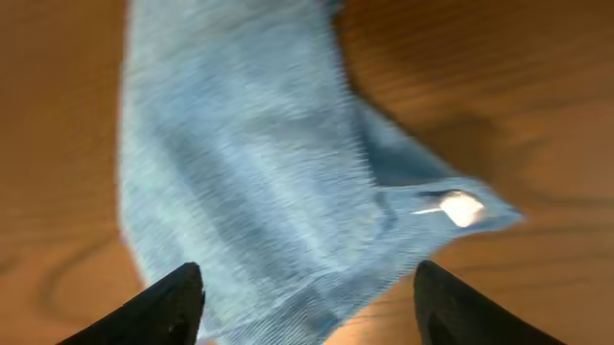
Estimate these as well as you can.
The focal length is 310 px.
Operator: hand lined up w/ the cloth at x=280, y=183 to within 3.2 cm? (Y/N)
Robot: Y
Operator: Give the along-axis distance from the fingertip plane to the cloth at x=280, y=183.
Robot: 98 mm
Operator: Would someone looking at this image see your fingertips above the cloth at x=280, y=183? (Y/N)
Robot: N
